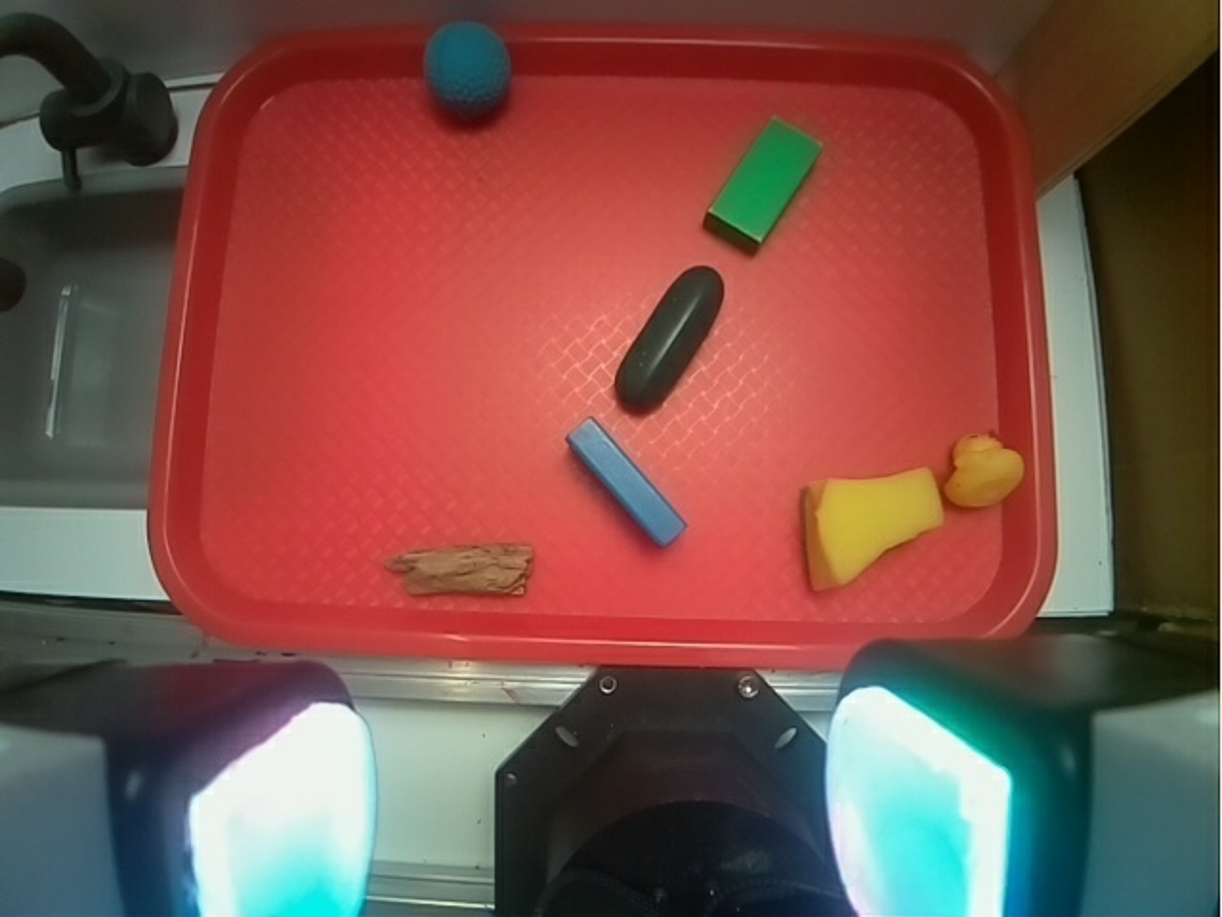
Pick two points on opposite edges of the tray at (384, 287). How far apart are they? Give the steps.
True size ≈ 42.2 cm
Edges: (166, 336), (1044, 355)
Size in pixels = √((1044 - 166)² + (355 - 336)²) = 878 px
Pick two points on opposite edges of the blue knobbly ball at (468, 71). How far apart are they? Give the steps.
True size ≈ 4.1 cm
Edges: (426, 71), (510, 71)
Size in pixels = 510 - 426 = 84 px
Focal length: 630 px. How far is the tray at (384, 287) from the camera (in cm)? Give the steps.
Distance from the camera = focal length × true size / size in pixels = 630 × 42.2 / 878 = 30.3 cm
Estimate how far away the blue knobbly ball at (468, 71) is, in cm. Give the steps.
Distance from the camera = focal length × true size / size in pixels = 630 × 4.1 / 84 = 30.8 cm
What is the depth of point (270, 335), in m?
0.310
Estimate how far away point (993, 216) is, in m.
0.304
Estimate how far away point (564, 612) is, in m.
0.294
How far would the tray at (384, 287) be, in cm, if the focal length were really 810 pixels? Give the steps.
Distance from the camera = focal length × true size / size in pixels = 810 × 42.2 / 878 = 38.9 cm
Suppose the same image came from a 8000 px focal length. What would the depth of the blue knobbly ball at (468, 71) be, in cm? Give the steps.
Distance from the camera = focal length × true size / size in pixels = 8000 × 4.1 / 84 = 390.5 cm
